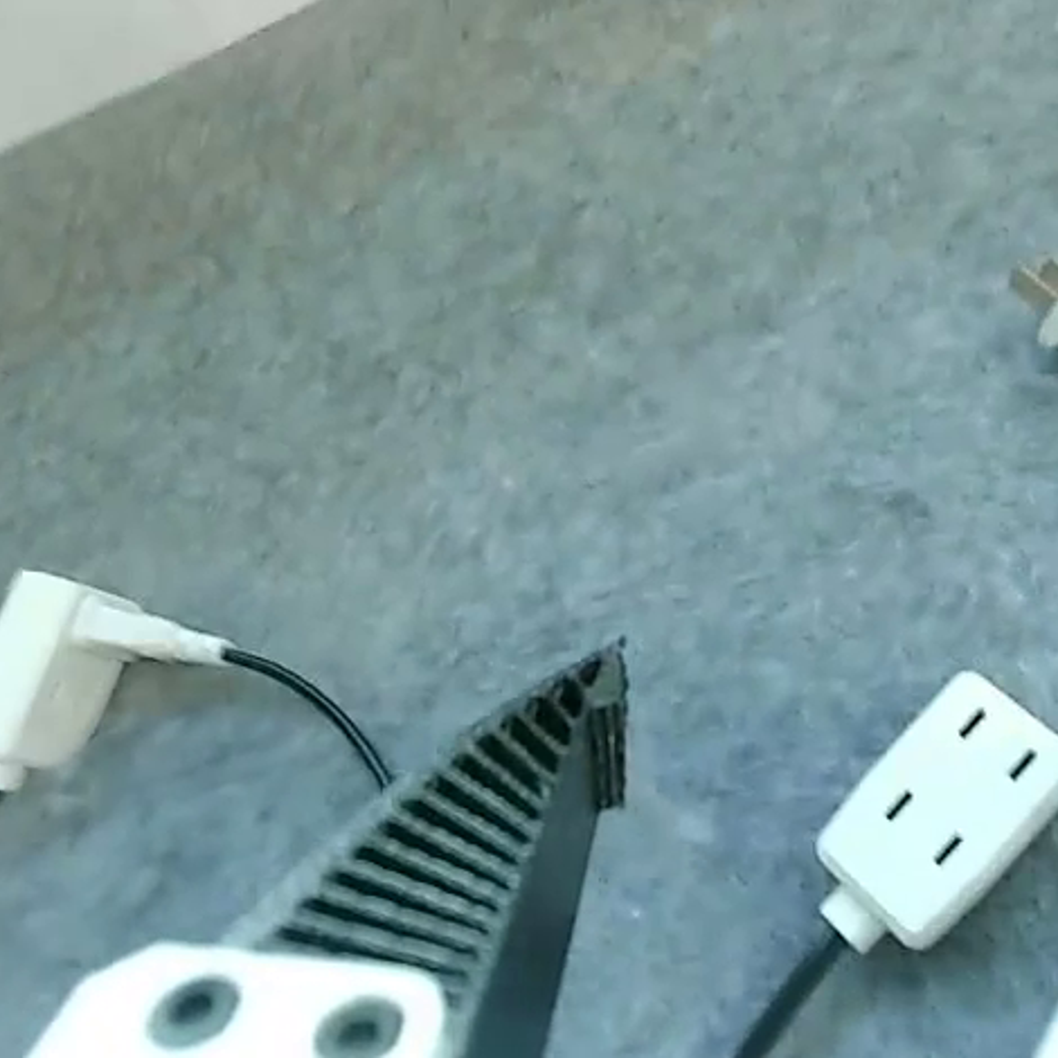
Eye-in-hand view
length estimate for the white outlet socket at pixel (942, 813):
5.7 centimetres
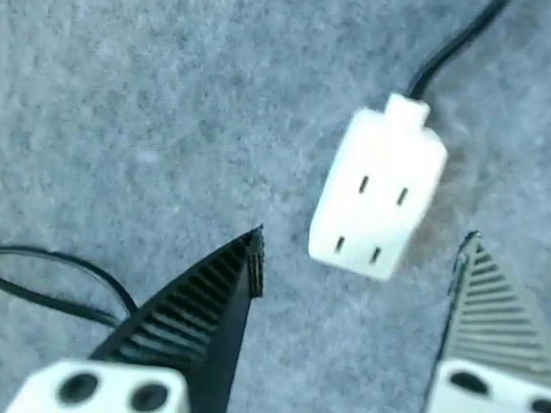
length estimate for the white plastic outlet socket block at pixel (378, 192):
5.5 centimetres
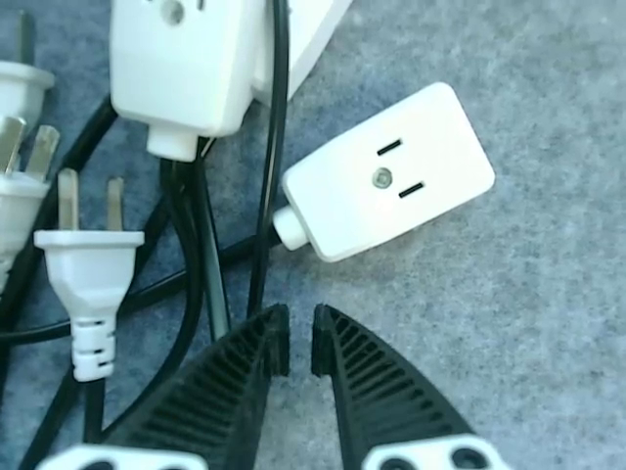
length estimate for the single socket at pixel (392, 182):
5.7 centimetres
